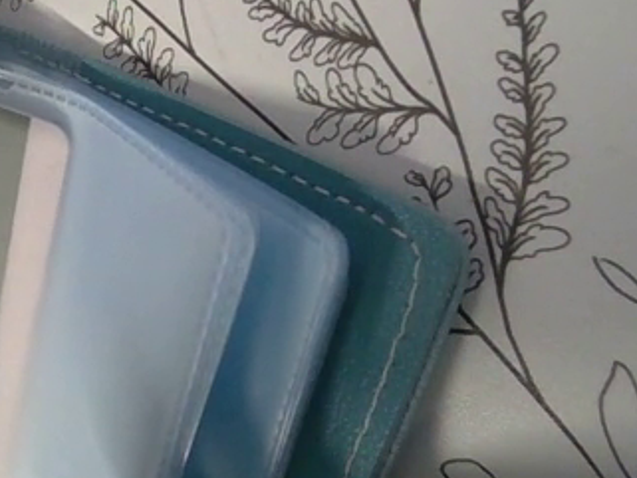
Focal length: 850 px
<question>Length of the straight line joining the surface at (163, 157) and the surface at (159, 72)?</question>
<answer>1.8 cm</answer>
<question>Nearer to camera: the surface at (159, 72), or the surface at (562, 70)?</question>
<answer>The surface at (562, 70)</answer>
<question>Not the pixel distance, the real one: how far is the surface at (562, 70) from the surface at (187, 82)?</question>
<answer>4.5 cm</answer>
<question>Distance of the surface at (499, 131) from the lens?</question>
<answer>8.6 cm</answer>
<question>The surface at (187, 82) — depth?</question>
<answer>10.5 cm</answer>
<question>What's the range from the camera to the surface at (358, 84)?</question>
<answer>9.3 cm</answer>
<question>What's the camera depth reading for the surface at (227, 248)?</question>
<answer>8.8 cm</answer>
